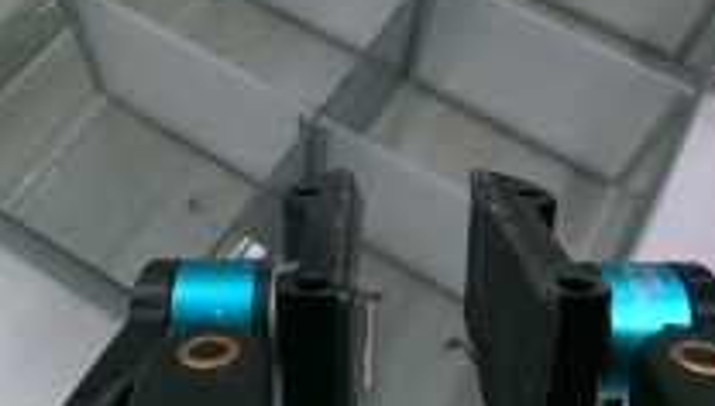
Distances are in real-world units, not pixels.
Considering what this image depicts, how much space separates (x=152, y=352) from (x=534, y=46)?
12.7cm

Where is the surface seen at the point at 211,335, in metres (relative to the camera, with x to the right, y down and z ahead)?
(-0.014, 0.013, 0.071)

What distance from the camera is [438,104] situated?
201mm

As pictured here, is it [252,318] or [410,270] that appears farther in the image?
[410,270]

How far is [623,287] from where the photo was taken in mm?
82

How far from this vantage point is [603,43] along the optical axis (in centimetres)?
21.7

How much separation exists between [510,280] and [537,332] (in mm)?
12

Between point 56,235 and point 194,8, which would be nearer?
point 56,235

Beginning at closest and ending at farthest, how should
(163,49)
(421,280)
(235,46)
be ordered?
(163,49), (421,280), (235,46)

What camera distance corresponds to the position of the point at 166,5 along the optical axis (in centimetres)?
20.7

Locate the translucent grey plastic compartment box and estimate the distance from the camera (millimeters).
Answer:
(300, 46), 205 millimeters

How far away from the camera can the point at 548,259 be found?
0.084m

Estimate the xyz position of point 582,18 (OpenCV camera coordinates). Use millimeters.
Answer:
(66, -54, 220)

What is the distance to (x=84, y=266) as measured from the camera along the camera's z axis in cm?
13.2

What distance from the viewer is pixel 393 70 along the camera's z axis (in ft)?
0.622

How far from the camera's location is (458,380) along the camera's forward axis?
0.168 metres

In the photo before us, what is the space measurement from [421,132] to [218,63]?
0.212 ft

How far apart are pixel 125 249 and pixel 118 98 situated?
0.042 m
